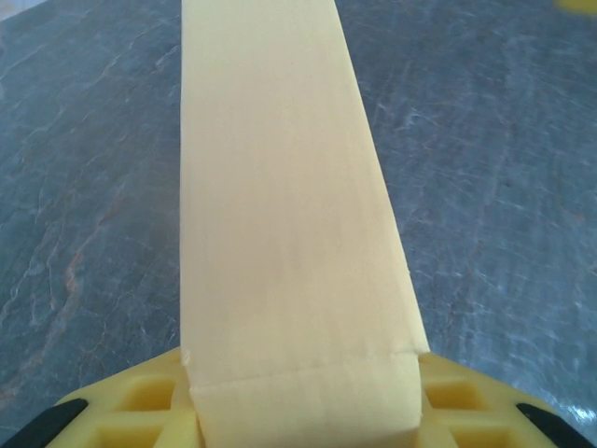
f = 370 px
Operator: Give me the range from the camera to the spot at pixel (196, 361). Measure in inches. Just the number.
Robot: 2.4
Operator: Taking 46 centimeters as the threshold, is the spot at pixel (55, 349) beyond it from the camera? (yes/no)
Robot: No.
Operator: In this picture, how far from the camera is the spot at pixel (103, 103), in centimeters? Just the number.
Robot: 32.5
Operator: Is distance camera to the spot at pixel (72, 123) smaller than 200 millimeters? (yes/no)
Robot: No.
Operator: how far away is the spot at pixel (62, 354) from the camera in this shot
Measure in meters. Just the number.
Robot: 0.232
